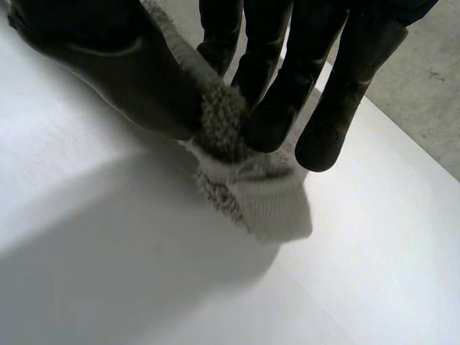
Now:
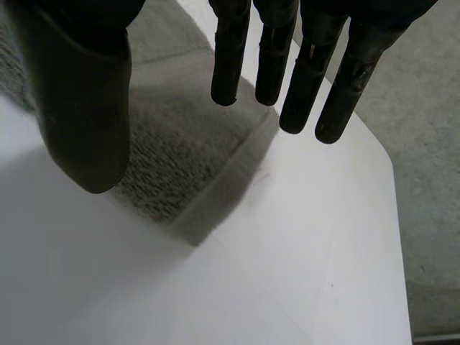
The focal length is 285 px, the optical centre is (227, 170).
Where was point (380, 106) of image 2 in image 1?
[456, 145]
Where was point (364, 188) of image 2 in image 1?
[455, 241]
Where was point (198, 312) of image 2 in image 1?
out of view
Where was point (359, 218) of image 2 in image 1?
[459, 278]
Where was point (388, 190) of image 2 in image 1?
out of view
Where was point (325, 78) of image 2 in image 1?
[390, 120]
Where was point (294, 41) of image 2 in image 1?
hidden
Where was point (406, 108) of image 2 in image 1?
out of view
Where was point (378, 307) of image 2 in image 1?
out of view
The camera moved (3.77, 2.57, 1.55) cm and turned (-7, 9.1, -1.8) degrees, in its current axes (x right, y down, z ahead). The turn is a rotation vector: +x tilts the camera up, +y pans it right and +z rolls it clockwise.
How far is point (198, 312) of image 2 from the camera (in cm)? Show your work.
Match in image 1: out of view, so can't triangulate
Depth: about 14.3 cm
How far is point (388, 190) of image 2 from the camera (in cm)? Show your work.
Match in image 1: out of view, so can't triangulate
Depth: about 47.3 cm
